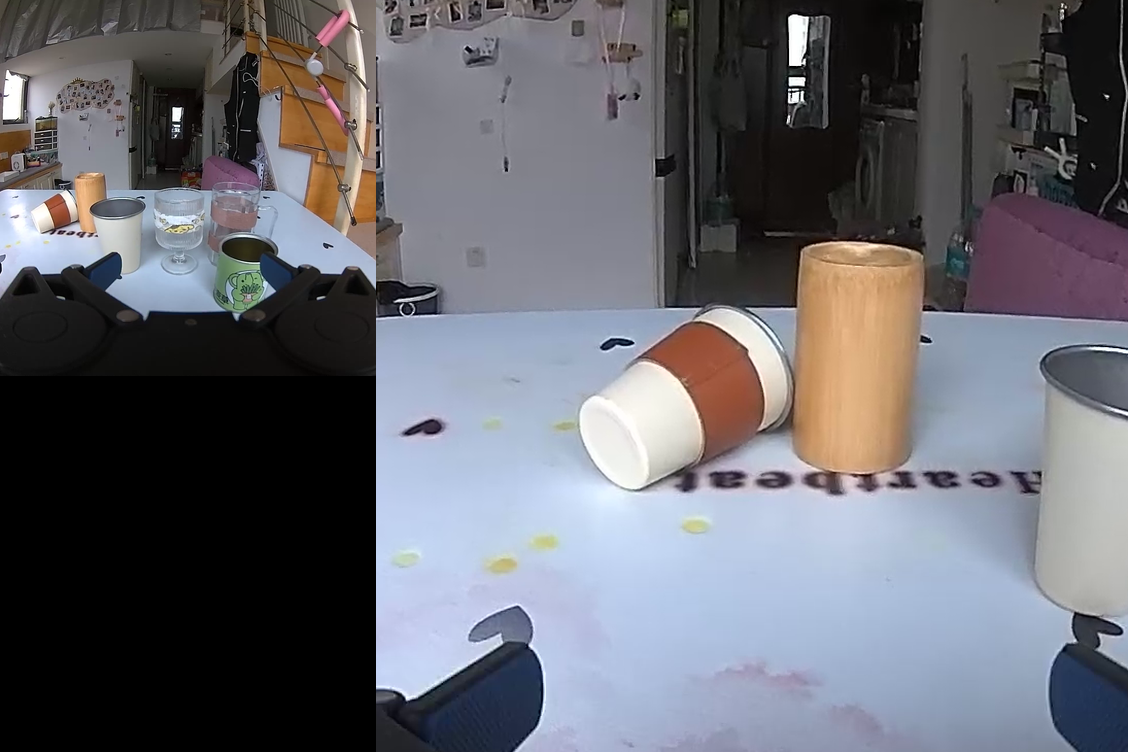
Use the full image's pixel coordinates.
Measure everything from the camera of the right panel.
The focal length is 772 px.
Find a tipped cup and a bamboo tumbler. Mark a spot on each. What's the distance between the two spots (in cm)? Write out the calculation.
Tipped cup: pixel (685, 405), depth ≈ 39.0 cm
Bamboo tumbler: pixel (857, 356), depth ≈ 39.7 cm
Gap in the image plane ≈ 9.2 cm
Depth gap = 39.7 − 39.0 = 0.7 cm
Distance = √(gap in the image plane² + depth gap²) = √(9.2² + 0.7²) = 9.2 cm
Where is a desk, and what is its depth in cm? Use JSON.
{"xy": [695, 626], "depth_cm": 30.9}
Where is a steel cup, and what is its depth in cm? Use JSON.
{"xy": [1114, 479], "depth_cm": 28.0}
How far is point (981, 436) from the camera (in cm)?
47.9
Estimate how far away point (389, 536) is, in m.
0.355
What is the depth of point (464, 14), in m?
2.354
